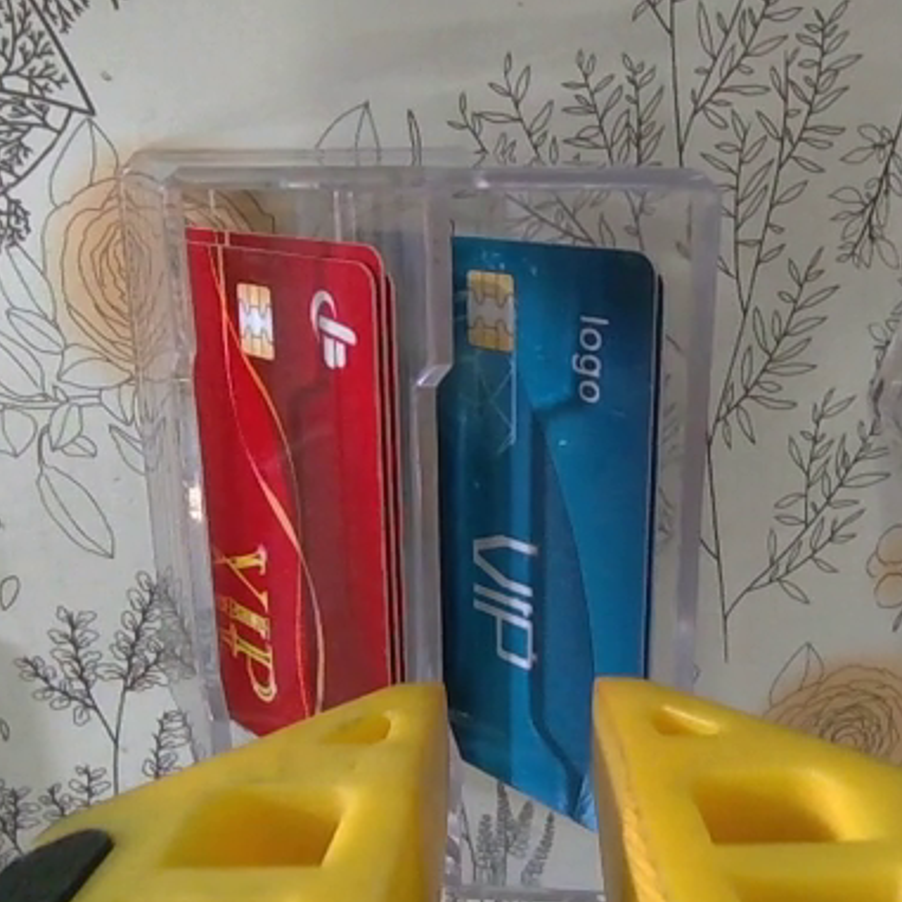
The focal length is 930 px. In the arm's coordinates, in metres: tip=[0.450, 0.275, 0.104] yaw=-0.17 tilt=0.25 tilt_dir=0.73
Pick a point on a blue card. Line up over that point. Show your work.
Blue card: at (552, 512)
Spot straight below the gripper: (469, 538)
Gap right in the picture ≈ 0.011 m
Gap up in the picture ≈ 0.007 m
Picture right, in the arm's axes = (cos(yaw), sin(yaw)) = (cos(-0.17), sin(-0.17)) = (0.986, -0.169)
Picture up, in the arm's axes = (-sin(yaw), cos(yaw)) = (0.169, 0.986)
Move = gap right × picture right + gap up × picture up = 0.011 × (0.986, -0.169) + 0.007 × (0.169, 0.986) = (0.012, 0.005) m
Goal = tip + move = (0.450, 0.275) + (0.012, 0.005) = (0.462, 0.280) m
Length of the move = √(0.012² + 0.005²) = 0.013 m
Lined up before the move (within 0.02 m)? 0.013 < 0.02, so yes
